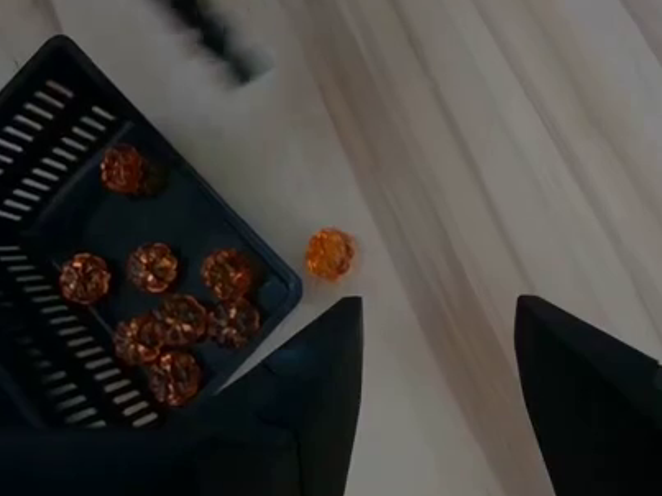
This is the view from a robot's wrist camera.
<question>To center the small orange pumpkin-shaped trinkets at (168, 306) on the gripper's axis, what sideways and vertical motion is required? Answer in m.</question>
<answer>left 0.112 m; down 0.065 m</answer>
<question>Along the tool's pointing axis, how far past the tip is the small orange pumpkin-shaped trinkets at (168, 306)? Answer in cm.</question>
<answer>12.4 cm</answer>
